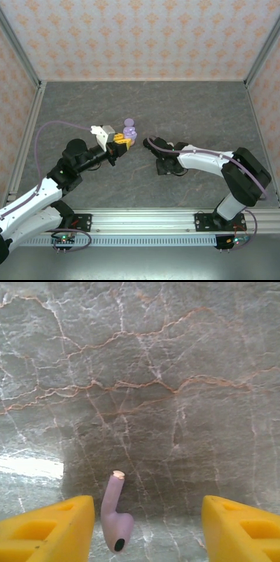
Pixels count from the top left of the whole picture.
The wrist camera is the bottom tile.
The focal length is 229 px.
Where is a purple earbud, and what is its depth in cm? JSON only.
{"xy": [115, 512], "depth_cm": 9.9}
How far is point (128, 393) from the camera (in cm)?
9.3
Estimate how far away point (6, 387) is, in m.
0.091
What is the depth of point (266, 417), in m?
0.096
